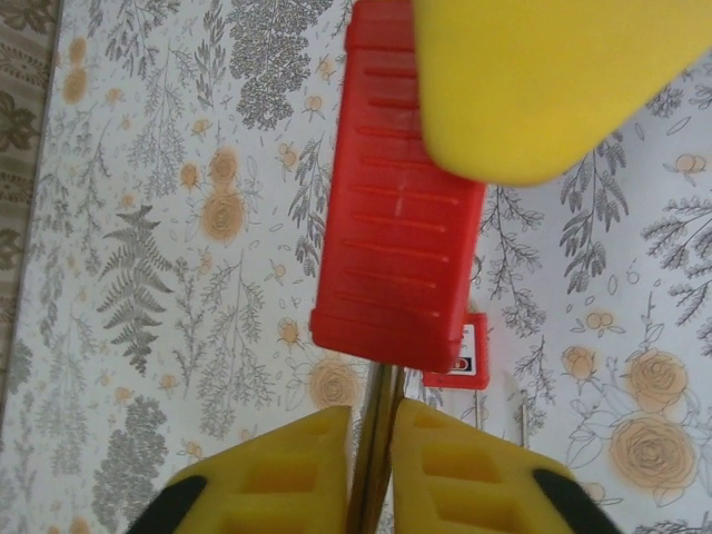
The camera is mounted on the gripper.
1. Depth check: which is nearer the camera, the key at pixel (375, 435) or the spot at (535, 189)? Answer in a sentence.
Measured from the camera, the closer of the key at pixel (375, 435) and the spot at (535, 189) is the key at pixel (375, 435).
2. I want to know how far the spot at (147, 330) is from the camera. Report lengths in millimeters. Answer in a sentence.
The spot at (147, 330) has a depth from the camera of 393 millimeters.
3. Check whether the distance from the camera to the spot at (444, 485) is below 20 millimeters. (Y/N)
N
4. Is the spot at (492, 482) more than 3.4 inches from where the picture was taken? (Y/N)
N
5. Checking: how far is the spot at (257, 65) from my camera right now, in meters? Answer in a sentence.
The z-distance from the camera to the spot at (257, 65) is 0.369 meters.
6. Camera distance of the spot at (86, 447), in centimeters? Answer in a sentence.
From where the picture was taken, the spot at (86, 447) is about 41.2 centimeters away.
